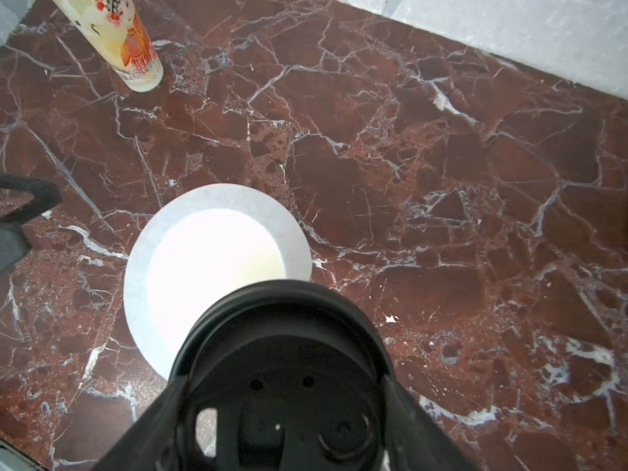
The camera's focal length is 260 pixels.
| measured depth of the leak-proof paper @ (213,249) | 6.5 inches |
| the spot at pixel (306,99) depth estimate | 15.4 inches |
| depth reading for the black lid @ (281,358) | 3.2 inches |
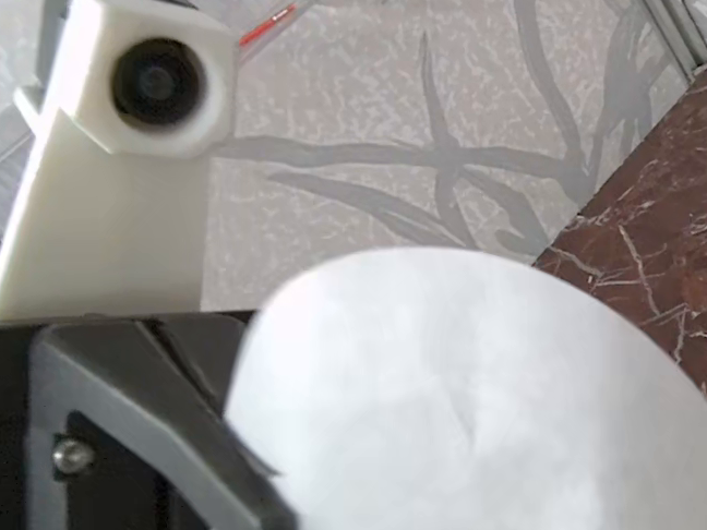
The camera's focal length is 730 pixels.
| measured depth of the spot at pixel (131,130) | 7.4 inches |
| the spot at pixel (658,225) depth estimate | 24.5 inches |
| depth reading for the spot at pixel (319,243) | 30.0 inches |
